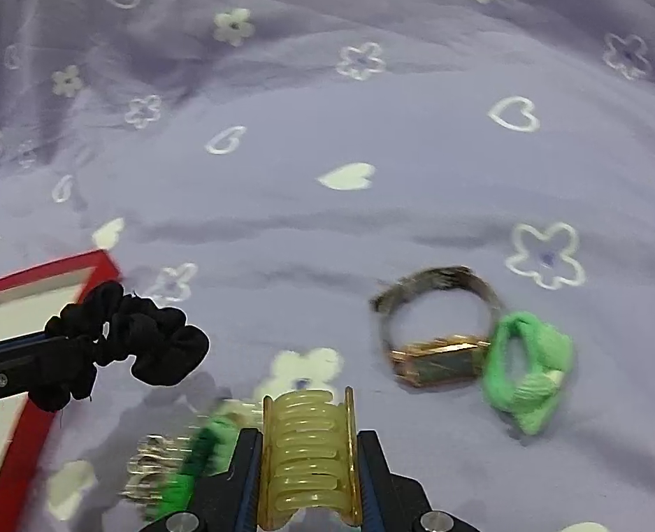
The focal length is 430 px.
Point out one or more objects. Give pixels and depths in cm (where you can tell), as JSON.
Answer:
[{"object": "watch", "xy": [425, 334]}, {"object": "tray", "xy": [5, 460], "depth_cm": 17.9}, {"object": "bed", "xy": [435, 145], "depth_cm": 29.3}, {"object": "hair tie", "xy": [530, 372]}]

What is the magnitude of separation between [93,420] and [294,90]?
325 millimetres

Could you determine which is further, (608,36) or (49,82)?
(49,82)

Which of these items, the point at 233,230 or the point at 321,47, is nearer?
the point at 233,230

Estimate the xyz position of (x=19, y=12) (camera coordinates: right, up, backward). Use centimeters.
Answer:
(-40.3, 37.0, -39.6)

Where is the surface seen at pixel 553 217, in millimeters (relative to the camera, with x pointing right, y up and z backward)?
(129, 31, -221)

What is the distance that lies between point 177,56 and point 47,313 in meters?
0.30

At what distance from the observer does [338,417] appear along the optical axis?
0.11 m

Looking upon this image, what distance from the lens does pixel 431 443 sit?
16.0 centimetres

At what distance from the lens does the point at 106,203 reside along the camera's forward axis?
0.40m

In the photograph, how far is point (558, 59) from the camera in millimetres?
303

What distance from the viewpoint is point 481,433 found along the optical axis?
0.512 feet

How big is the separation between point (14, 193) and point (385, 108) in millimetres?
519

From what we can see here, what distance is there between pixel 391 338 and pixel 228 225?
161mm

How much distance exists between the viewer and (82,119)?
45.3 centimetres

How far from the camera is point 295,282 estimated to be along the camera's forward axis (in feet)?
0.81

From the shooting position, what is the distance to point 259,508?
9.8cm

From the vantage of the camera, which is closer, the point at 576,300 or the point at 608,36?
the point at 576,300
